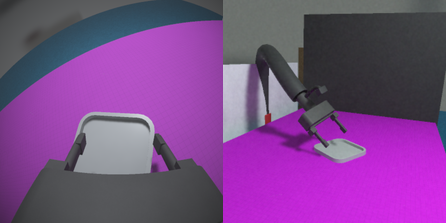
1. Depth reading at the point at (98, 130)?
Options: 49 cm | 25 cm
25 cm
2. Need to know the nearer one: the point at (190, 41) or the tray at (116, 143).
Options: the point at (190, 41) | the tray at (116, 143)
the tray at (116, 143)
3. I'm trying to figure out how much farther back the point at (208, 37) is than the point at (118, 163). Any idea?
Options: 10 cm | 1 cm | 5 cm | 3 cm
10 cm
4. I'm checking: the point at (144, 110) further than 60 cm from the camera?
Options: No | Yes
No
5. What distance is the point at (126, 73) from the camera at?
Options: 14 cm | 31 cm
31 cm
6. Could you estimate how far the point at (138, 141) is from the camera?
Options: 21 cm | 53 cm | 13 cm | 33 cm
21 cm
